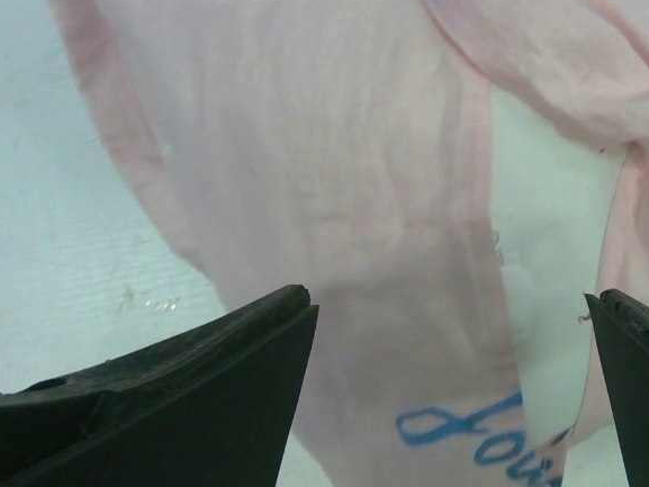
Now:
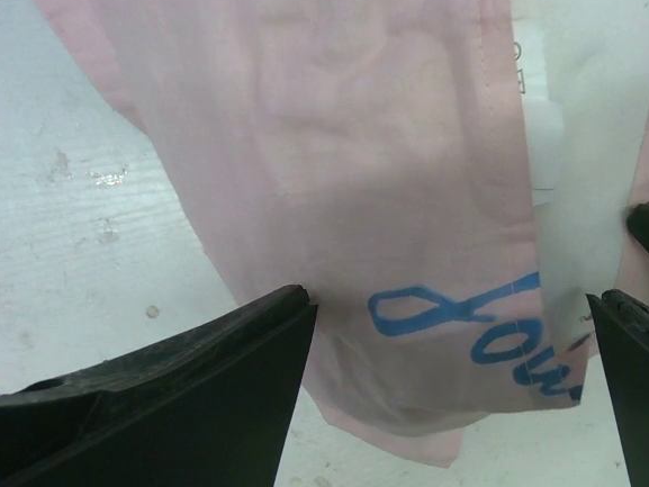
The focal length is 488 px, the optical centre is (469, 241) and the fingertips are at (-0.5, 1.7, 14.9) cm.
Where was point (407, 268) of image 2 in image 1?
[424, 393]
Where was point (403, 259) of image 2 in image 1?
[420, 386]
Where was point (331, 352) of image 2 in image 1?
[366, 460]
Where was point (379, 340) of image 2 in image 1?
[404, 449]
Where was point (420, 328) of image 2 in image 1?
[435, 439]
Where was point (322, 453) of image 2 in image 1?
out of view
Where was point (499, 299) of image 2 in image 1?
[493, 415]
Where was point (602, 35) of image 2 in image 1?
[557, 214]
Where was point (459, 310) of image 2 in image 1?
[463, 425]
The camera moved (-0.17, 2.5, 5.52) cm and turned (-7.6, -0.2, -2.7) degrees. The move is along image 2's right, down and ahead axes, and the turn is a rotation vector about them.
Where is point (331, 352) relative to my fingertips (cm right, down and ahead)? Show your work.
Same point in image 1: (366, 460)
Lens distortion: small
Without the rotation = (366, 460) rotated by (7.6, 0.2, 2.7) degrees = (364, 381)
Shift in x = 364 - 331 = 33 px
Pixels from centre = 364 - 469 = -105 px
Depth = (focal length × move right - pixels from centre × move ahead) / shift = (488 × (-0.17) - (-105) × 5.52) / 33 = (-82.96 - (-579.6)) / 33 = 496.64 / 33 = 15.0 cm
Right of the camera = (x - centre x) × depth / focal length = (331 - 469) × 15.0 / 488 = -4.2 cm
Down from the camera = (y - centre y) × depth / focal length = (352 - 241) × 15.0 / 488 = 3.4 cm
From the fingertips = (right, down, depth) - fingertips = (-4.2, 3.4, 15.0) - (-0.5, 1.7, 14.9) = (-3.7, 1.7, 0.1) cm
Is that point where the fingertips would close? maybe
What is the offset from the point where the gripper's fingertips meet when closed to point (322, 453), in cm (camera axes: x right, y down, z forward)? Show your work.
Same point in image 1: out of view, so can't triangulate
Depth ≈ 30.5 cm
Right of the camera ≈ -9.3 cm
Down from the camera ≈ 13.4 cm
From the fingertips = (right, down, depth) - fingertips = (-9.3, 13.4, 30.5) - (-0.5, 1.7, 14.9) = (-8.8, 11.7, 15.6) cm
Is that point where the fingertips would close? no
